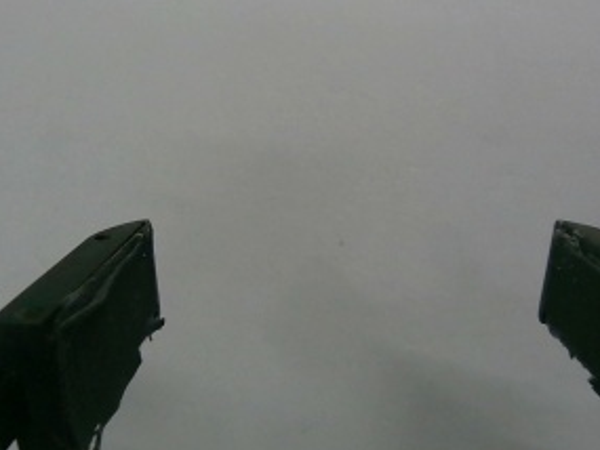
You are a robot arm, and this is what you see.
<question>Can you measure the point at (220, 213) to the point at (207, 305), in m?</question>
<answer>0.04 m.</answer>
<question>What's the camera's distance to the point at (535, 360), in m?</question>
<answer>0.14 m.</answer>
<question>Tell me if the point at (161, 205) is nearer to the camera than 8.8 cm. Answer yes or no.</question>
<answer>No.</answer>
